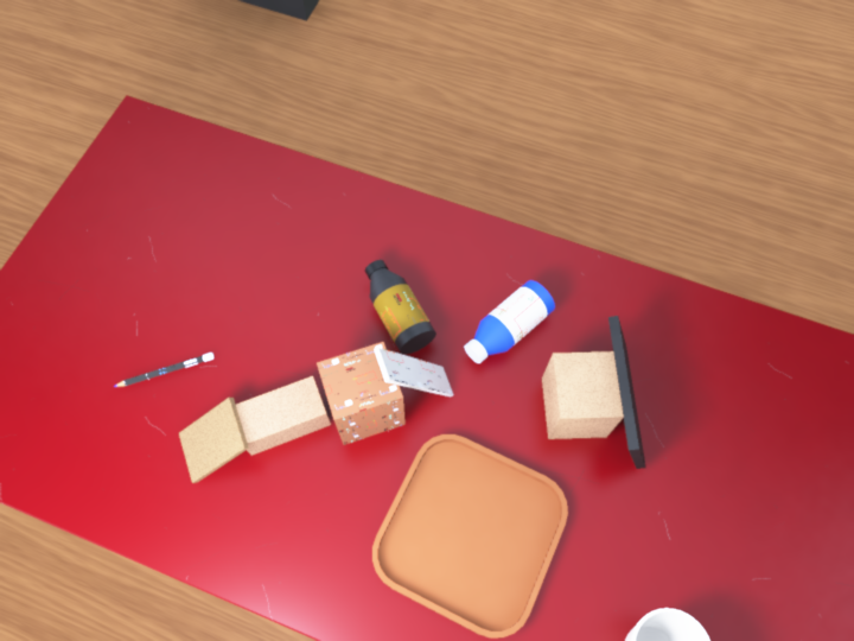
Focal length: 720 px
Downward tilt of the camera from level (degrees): 65
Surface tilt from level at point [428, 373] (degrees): 58
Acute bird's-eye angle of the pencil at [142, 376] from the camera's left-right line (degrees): 19
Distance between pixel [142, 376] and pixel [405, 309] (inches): 14
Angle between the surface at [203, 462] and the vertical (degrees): 56
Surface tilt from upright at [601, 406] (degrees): 90
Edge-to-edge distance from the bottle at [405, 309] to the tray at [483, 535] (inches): 5
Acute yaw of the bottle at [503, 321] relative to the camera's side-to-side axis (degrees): 42
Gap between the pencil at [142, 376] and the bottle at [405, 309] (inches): 9
